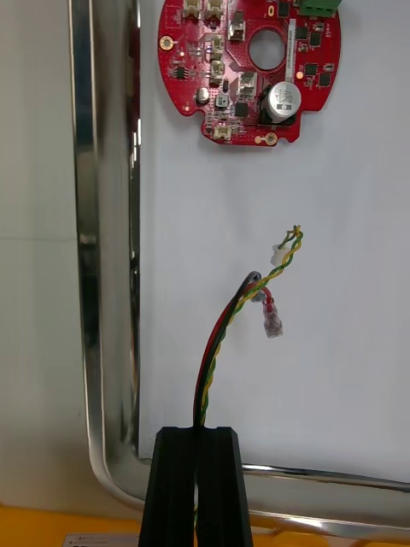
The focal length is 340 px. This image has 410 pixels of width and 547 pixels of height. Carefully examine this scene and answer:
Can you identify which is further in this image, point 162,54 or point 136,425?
point 136,425

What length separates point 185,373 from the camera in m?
0.21

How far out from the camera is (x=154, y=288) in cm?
20.5

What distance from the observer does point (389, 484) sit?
8.32 inches

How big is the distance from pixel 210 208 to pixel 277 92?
0.07 meters

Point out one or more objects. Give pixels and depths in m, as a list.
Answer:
- round red circuit board (253, 64): 0.166 m
- metal tray (85, 256): 0.175 m

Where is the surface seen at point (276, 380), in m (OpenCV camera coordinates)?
(0.049, 0.067, 0.209)

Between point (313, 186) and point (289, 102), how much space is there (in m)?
0.05

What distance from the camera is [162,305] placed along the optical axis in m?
0.21

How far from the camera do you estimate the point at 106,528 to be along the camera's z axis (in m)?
0.24

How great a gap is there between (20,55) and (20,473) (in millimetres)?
283

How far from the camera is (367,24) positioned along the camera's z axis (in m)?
0.17

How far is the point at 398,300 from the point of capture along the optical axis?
19.2 cm

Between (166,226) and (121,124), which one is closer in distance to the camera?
(121,124)

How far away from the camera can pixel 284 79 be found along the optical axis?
16.9 centimetres

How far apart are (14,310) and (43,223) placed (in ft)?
0.21

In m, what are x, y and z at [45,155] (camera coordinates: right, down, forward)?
(-0.089, -0.069, 0.197)

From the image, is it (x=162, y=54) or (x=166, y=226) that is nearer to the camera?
(x=162, y=54)
